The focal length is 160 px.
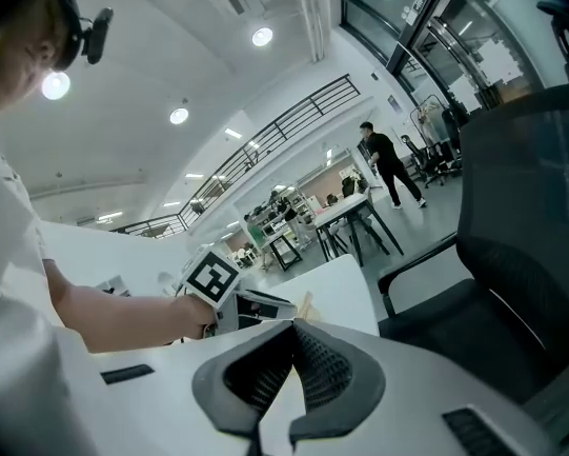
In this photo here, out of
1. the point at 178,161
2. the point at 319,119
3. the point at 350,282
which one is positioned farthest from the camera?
the point at 178,161

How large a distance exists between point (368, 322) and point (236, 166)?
5.82 meters

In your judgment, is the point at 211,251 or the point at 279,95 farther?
the point at 279,95

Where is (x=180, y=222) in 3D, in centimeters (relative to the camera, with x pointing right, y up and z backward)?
(-437.7, 26.8, -611.0)

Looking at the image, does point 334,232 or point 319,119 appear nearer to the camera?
point 334,232

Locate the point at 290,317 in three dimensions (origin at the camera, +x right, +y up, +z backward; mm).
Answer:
(10, -159, -258)

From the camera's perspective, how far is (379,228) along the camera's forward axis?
249.8cm

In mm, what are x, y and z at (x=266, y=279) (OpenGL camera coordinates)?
(-446, -1253, -3749)

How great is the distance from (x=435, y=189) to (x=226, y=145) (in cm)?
802.1

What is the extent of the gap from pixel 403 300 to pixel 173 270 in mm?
4308

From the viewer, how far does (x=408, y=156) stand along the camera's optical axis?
131.19 inches

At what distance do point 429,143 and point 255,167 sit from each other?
4504 millimetres

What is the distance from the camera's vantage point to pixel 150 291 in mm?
2516

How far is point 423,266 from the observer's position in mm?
1114

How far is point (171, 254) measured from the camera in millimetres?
3558

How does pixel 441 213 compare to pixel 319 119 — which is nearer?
pixel 441 213

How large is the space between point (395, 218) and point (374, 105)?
352.1cm

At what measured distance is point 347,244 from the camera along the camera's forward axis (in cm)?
271.9

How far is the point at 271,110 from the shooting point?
457.8 cm

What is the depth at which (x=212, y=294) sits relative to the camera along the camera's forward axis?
7.71 inches

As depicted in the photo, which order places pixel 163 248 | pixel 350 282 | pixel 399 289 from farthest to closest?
pixel 163 248 > pixel 399 289 > pixel 350 282

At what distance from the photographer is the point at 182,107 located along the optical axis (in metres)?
3.31

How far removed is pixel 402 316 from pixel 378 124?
5.65m
